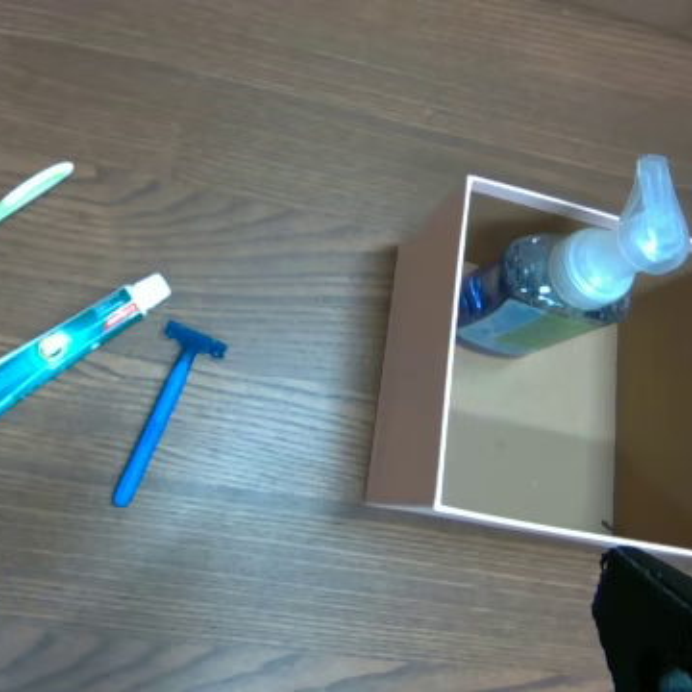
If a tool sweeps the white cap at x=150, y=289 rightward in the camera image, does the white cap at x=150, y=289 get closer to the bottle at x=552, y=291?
Yes
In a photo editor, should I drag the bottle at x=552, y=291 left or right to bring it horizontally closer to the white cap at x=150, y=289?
Left
